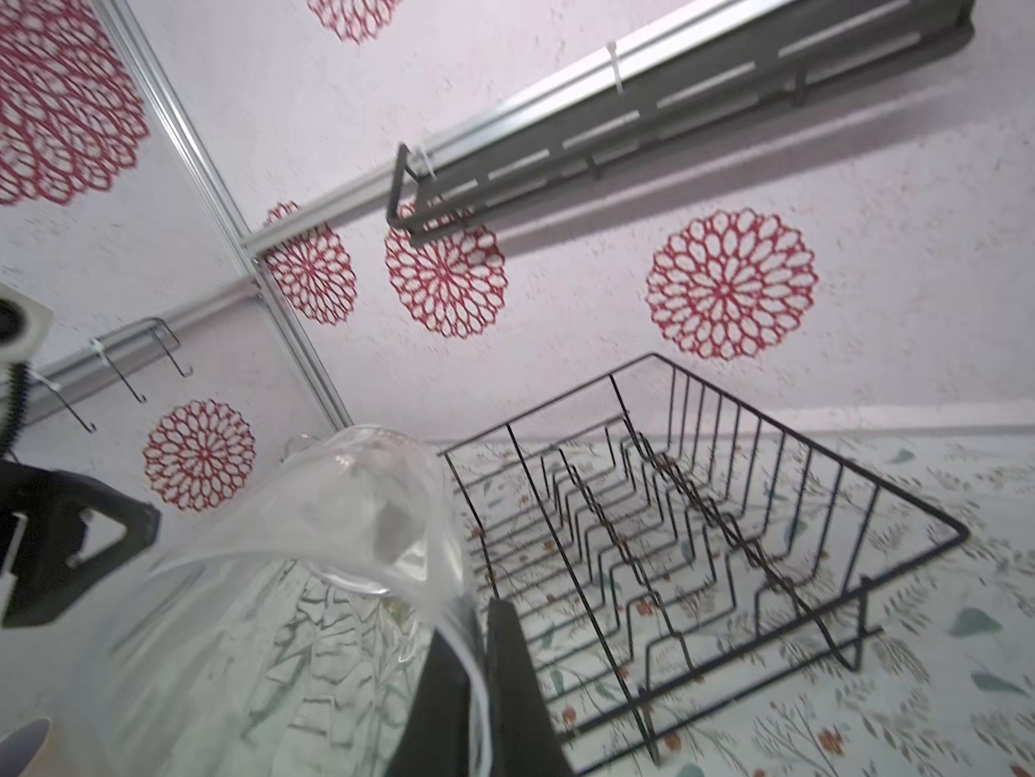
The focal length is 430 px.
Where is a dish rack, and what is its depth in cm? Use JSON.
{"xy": [693, 551], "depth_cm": 42.5}
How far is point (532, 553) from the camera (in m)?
0.508
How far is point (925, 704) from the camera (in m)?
0.280
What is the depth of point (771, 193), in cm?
43.9
